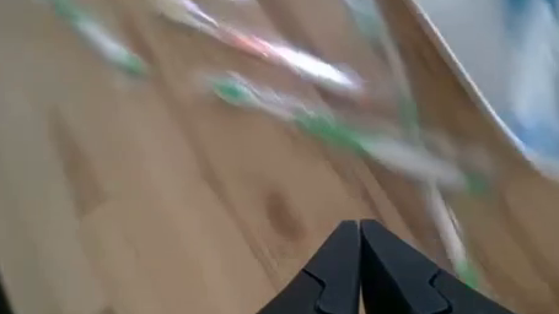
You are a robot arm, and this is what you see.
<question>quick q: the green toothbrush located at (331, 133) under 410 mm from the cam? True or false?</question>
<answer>True</answer>
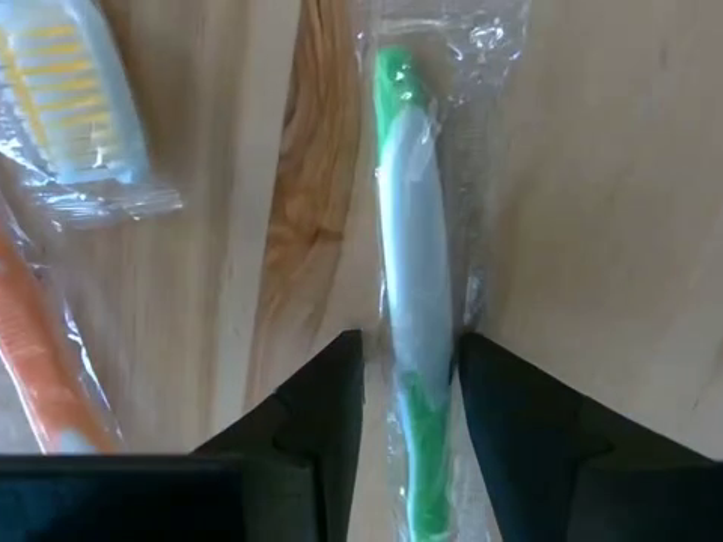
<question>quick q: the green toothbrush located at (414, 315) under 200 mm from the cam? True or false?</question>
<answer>True</answer>
